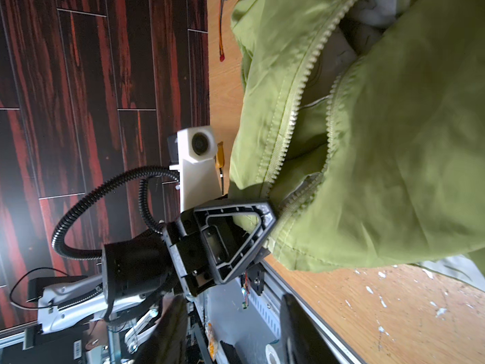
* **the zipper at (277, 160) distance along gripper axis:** 7 centimetres
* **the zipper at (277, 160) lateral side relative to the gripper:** right
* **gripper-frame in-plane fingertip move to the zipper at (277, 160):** right by 3 centimetres / up by 3 centimetres
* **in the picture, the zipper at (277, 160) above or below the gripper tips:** above
